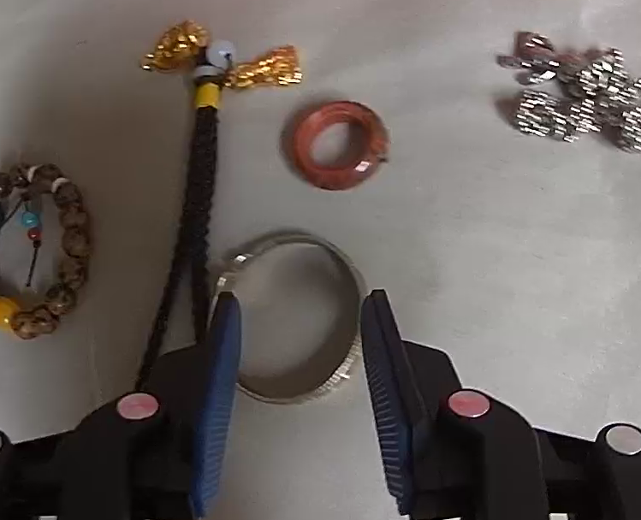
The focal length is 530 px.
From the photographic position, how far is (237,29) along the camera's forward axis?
190 mm

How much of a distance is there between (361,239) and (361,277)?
12 mm

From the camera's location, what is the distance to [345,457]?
0.136m

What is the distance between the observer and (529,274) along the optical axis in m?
0.133

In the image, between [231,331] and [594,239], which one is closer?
[231,331]

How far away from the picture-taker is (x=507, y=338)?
0.429ft

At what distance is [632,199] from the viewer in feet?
0.418

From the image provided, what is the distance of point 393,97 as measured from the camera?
160 mm

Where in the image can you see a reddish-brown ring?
(335, 145)

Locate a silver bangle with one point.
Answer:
(291,316)

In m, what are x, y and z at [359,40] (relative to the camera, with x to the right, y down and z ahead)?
(0.014, -0.075, 0.169)

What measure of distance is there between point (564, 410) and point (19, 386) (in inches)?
7.39

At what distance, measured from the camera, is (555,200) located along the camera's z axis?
0.135 m

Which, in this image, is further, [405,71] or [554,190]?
[405,71]

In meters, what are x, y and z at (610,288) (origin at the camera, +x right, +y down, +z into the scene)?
(0.076, 0.010, 0.124)

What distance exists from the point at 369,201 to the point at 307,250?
0.023m

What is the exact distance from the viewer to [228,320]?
4.33 inches

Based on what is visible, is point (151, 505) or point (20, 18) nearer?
point (151, 505)

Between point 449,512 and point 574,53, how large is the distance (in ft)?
0.451
